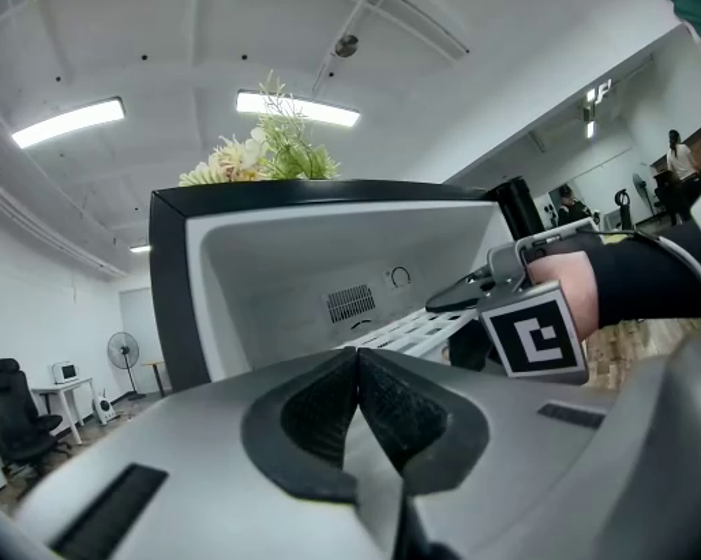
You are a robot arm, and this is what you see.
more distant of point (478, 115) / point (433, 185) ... Point (478, 115)
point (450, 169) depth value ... 2.3 metres
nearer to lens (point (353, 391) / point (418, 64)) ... Point (353, 391)
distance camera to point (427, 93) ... 2.1 metres
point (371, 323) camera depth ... 0.4 metres
